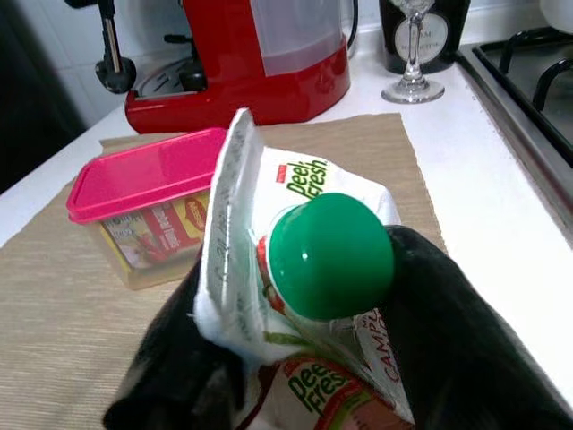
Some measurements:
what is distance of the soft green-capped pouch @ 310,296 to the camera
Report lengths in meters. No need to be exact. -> 0.07 m
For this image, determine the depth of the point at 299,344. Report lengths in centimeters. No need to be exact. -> 8 cm
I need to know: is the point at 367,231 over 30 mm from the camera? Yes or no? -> Yes
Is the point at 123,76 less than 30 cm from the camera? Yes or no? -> No
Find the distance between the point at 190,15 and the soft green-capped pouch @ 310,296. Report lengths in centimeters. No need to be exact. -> 34 cm
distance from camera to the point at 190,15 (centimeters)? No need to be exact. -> 34 cm
